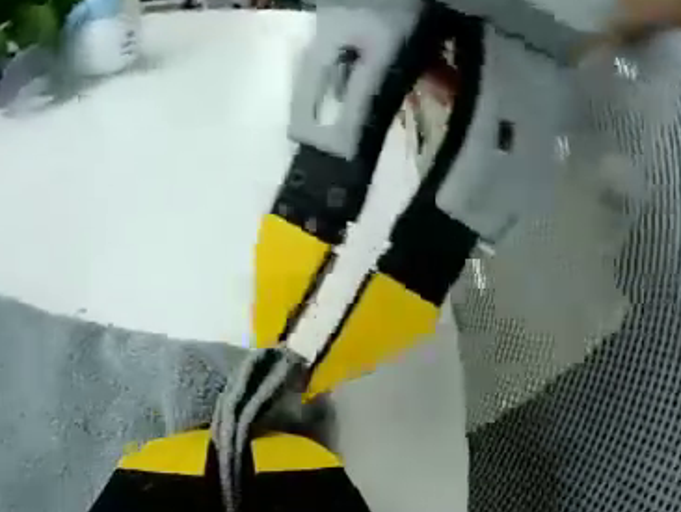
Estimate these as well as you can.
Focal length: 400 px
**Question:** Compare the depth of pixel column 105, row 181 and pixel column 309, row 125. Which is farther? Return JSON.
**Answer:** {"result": "pixel column 105, row 181"}

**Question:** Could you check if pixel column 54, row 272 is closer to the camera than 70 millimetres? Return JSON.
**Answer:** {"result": false}

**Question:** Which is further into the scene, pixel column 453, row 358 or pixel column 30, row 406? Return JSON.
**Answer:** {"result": "pixel column 453, row 358"}

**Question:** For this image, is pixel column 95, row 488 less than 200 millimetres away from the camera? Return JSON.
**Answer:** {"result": true}

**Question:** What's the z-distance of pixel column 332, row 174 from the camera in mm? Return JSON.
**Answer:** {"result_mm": 108}

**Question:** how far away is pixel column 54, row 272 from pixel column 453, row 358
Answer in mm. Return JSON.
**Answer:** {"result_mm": 215}

